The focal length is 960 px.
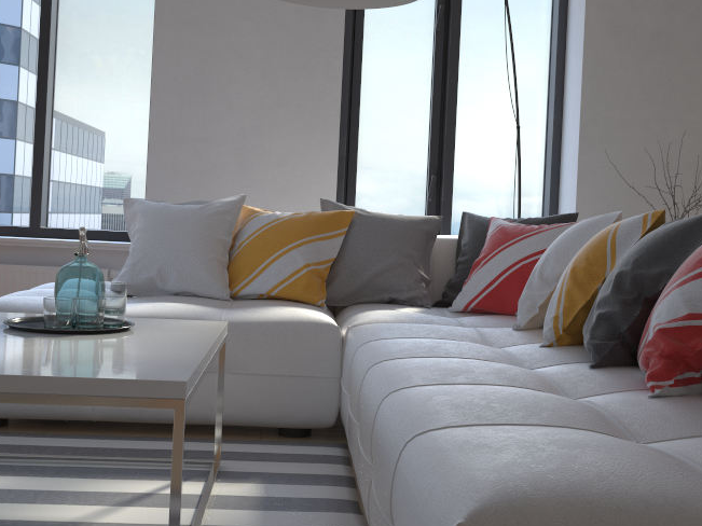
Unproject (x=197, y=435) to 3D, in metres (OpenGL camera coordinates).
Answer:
(-0.53, -0.59, -3.33)

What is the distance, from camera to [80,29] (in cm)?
542

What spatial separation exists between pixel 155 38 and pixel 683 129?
113 inches

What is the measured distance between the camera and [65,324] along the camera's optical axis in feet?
7.88

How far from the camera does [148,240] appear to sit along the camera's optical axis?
3892mm

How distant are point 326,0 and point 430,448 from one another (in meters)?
1.90

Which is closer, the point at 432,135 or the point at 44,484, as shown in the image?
the point at 44,484

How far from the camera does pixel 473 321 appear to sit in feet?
11.2

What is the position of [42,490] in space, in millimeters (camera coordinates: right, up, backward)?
(-809, -597, -2547)

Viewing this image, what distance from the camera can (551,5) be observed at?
5.57 metres

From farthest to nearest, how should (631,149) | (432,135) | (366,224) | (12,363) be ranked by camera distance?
(432,135) → (631,149) → (366,224) → (12,363)

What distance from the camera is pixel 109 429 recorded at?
3.37 meters

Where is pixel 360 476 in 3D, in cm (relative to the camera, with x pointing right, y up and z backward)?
(2, -50, -224)

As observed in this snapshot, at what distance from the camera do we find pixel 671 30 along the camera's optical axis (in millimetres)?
5151

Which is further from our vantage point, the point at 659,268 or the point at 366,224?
the point at 366,224

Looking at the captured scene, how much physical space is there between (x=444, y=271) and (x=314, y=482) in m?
1.61

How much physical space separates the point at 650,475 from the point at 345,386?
1743 mm

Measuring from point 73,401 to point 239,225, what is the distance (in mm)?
2342

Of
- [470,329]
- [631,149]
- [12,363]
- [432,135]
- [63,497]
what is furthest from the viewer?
[432,135]

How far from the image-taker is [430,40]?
18.2ft

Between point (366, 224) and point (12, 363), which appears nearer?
point (12, 363)

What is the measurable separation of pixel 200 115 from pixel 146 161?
62 centimetres

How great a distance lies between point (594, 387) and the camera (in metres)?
2.11
